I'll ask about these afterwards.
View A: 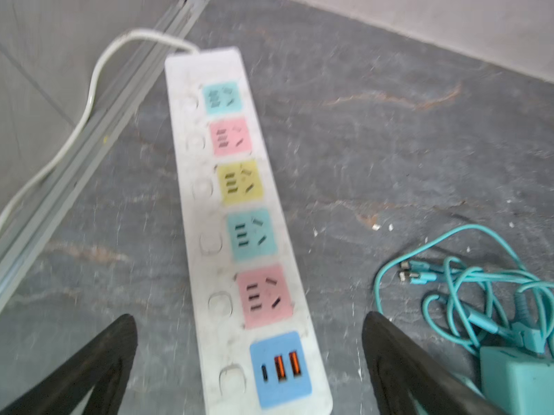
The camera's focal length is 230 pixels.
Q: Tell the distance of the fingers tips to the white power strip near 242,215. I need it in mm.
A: Approx. 102mm.
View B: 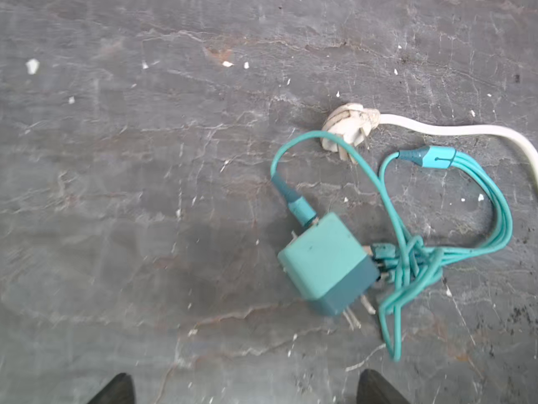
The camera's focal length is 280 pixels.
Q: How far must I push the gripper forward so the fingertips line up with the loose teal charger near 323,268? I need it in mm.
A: Approx. 72mm.
